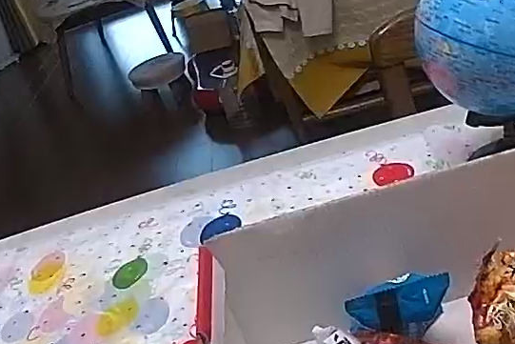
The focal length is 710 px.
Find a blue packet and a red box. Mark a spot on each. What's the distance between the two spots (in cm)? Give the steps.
Blue packet: at (403, 305), depth: about 46.1 cm
Red box: at (276, 279), depth: about 50.5 cm
Offset across the image: about 8.6 cm
Depth offset = 50.5 - 46.1 = 4.4 cm
Straight-line distance = sqrt(offset across the image^2 + depth offset^2) = sqrt(8.6^2 + 4.4^2) = 9.7 cm
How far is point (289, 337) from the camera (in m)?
0.531
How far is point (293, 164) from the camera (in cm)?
78.0
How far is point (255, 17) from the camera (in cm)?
211.0
